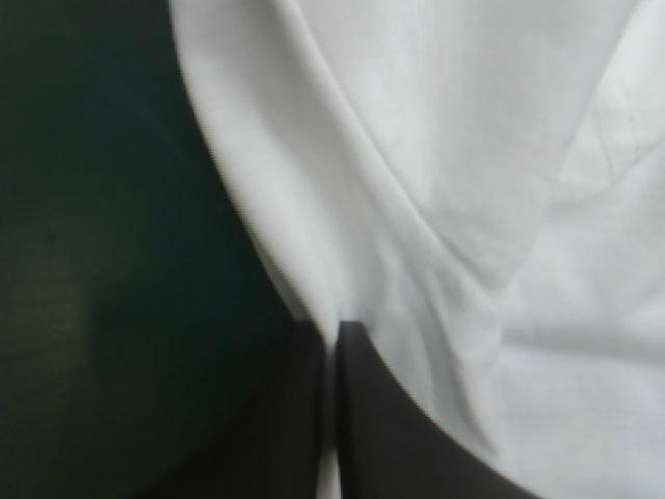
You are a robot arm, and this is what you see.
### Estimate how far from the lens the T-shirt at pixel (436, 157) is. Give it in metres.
0.124 m

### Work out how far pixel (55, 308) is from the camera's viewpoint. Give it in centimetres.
11.1 cm

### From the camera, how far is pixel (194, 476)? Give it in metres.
0.062 m

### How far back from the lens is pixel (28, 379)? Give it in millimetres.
112 mm

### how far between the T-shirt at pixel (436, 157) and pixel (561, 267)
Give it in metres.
0.043 m

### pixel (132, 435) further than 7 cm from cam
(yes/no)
yes

